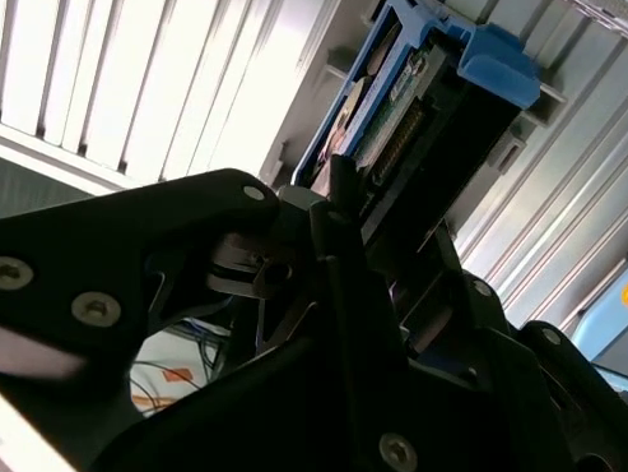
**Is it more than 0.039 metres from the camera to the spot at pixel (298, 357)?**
Yes.

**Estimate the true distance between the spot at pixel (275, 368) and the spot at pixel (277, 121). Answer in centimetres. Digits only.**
41.6

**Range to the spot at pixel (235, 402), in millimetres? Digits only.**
71

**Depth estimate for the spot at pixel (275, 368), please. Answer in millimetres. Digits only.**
79

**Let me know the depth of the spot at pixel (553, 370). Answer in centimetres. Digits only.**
11.0

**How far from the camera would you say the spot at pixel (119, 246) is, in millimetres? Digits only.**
84

